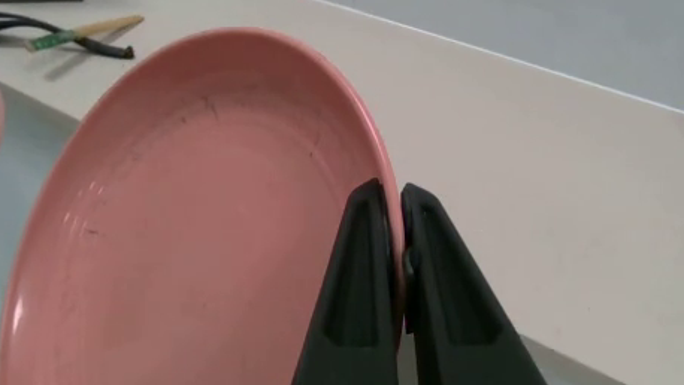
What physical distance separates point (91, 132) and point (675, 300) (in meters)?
0.350

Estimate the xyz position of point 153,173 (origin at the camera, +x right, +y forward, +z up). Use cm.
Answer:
(-7.0, 18.1, 0.7)

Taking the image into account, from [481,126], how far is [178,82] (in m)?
0.370

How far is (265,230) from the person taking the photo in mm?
153

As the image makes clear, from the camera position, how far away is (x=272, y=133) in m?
0.159

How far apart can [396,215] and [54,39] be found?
502 mm

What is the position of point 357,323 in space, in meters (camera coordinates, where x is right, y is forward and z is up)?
(0.003, 0.081, -0.022)

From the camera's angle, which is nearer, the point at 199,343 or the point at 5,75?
the point at 199,343

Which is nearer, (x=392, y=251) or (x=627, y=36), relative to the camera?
(x=392, y=251)

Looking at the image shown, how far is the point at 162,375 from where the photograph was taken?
0.158 metres

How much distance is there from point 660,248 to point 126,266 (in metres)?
0.365

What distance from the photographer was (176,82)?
0.574ft

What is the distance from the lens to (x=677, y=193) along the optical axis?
43.0cm

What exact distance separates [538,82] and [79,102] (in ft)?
1.696

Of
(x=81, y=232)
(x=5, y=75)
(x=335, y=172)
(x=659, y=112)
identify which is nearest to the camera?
(x=335, y=172)

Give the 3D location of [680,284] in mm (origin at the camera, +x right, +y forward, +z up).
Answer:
(234, 323, -64)

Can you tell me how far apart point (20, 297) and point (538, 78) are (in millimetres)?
613

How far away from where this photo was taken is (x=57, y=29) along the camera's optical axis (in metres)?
0.505

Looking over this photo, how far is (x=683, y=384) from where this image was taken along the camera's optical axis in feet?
0.826

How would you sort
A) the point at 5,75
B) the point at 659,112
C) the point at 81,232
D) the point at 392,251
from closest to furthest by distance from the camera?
1. the point at 392,251
2. the point at 81,232
3. the point at 5,75
4. the point at 659,112

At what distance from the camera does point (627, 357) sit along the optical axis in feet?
0.864

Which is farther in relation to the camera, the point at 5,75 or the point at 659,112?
the point at 659,112

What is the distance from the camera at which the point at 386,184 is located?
112 millimetres
